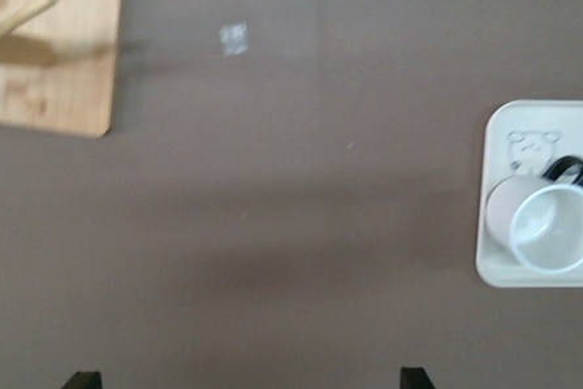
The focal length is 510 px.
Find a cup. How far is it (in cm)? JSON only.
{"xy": [547, 220], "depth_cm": 59.5}
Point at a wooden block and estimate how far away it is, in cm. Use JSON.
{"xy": [64, 96], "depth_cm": 55.8}
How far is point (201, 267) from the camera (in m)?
0.602
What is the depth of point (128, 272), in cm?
60.3
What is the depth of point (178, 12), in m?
0.546
